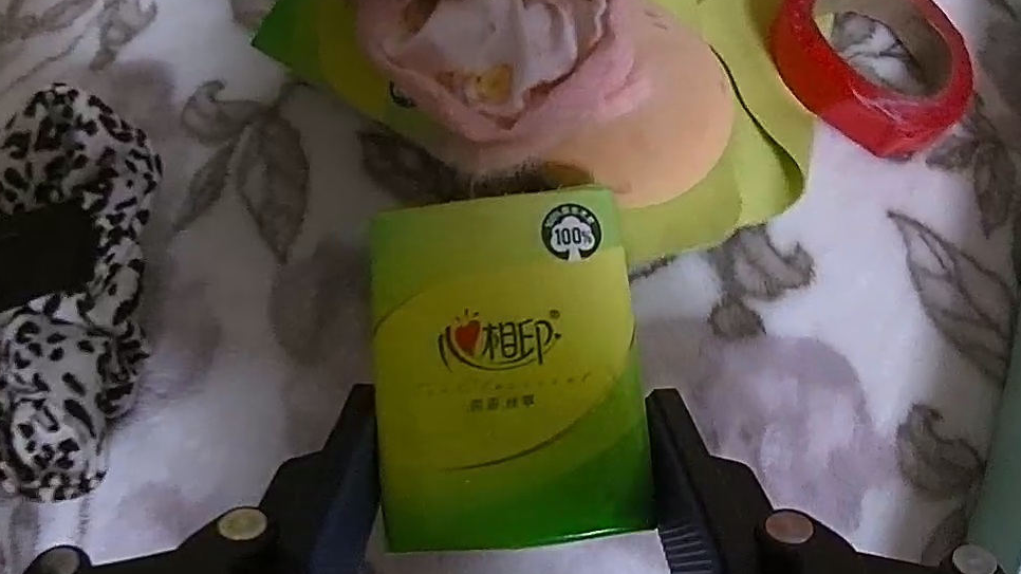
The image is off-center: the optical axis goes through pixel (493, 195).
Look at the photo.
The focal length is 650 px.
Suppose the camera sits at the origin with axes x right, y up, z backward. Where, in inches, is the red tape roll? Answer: (4.1, 1.9, -6.3)
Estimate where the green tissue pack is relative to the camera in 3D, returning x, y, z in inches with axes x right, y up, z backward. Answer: (0.0, -0.9, -4.2)
